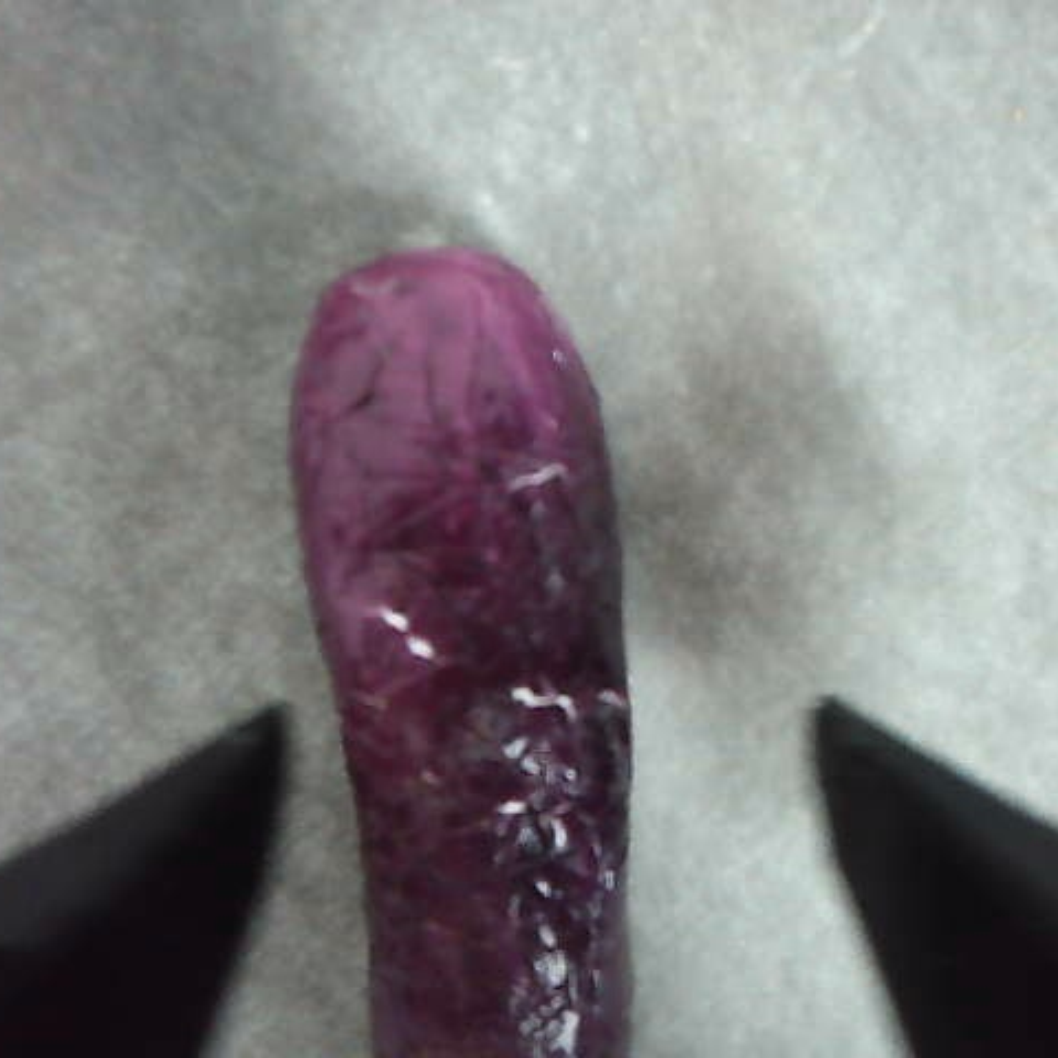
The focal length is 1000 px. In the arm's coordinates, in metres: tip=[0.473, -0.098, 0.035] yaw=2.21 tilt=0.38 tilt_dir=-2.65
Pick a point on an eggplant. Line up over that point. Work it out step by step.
Eggplant: pixel (470, 730)
Where the gripper would land: (549, 733)
Error right in the picture ≈ -0.009 m
Error up in the picture ≈ 0.004 m
Picture right, in the arm's axes = (cos(yaw), sin(yaw)) = (cos(2.21), sin(2.21)) = (-0.597, 0.803)
Picture up, in the arm's axes = (-sin(yaw), cos(yaw)) = (-0.803, -0.597)
Move = error right × picture right + error up × picture up = -0.009 × (-0.597, 0.803) + 0.004 × (-0.803, -0.597) = (0.002, -0.010) m
Target = tip + move = (0.473, -0.098) + (0.002, -0.010) = (0.475, -0.108) m
Distance to move = √(0.002² + (-0.010)²) = 0.010 m
Lined up before moving (within 0.02 m)? 0.010 < 0.02, so yes
